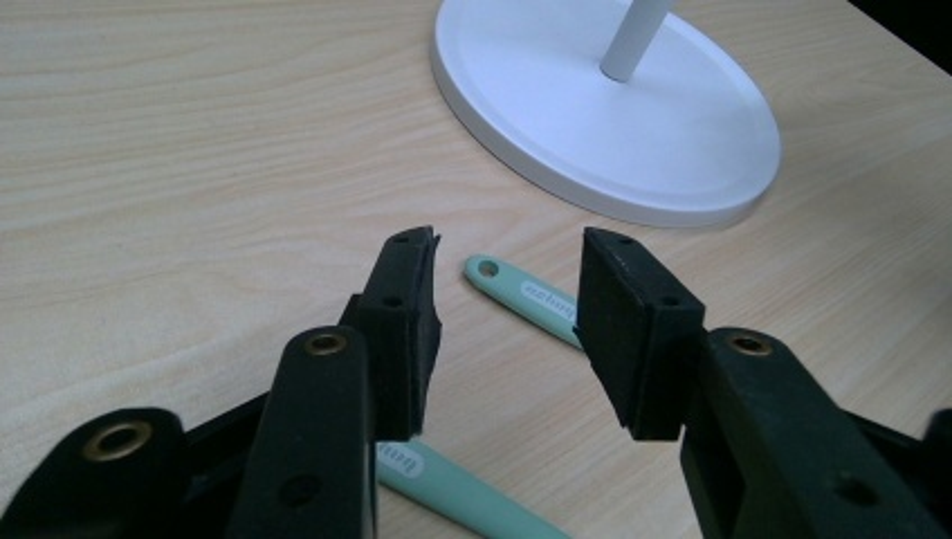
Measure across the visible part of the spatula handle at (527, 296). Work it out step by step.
Real size ≈ 1.5 cm
Edge pixels: (518, 313), (537, 280)
Size in the image = √((537 - 518)² + (313 - 280)²) = 38 px
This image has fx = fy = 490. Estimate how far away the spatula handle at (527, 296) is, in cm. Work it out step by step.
Depth = focal length · real size / size in the image = 490 · 1.5 / 38 = 19.3 cm
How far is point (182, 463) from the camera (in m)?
0.060
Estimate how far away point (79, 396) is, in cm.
13.4
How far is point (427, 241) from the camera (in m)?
0.102
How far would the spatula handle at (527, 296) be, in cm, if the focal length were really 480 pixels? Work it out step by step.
Depth = focal length · real size / size in the image = 480 · 1.5 / 38 = 18.9 cm
